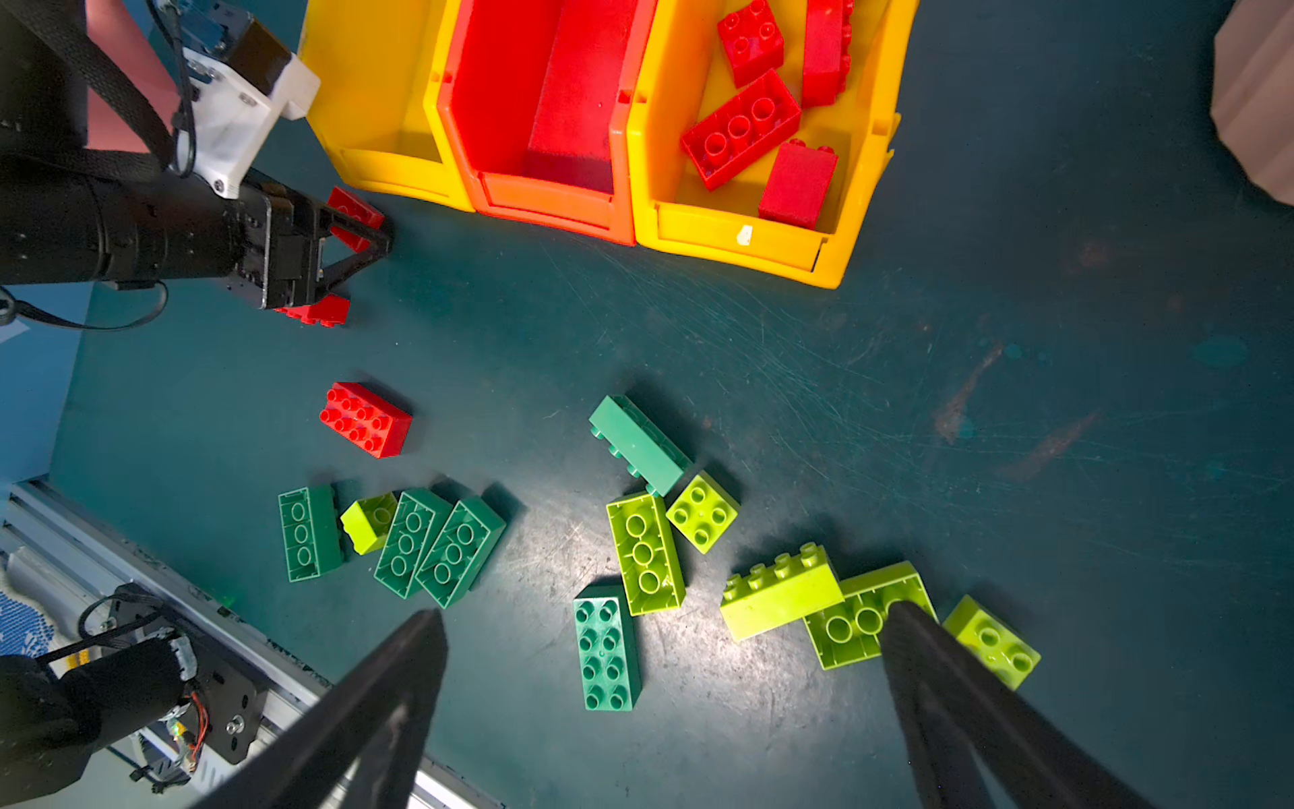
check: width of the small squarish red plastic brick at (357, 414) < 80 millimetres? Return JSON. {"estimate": true}
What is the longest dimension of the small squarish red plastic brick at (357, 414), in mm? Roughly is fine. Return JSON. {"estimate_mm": 67}
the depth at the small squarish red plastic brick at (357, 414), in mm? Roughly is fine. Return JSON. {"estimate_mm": 339}
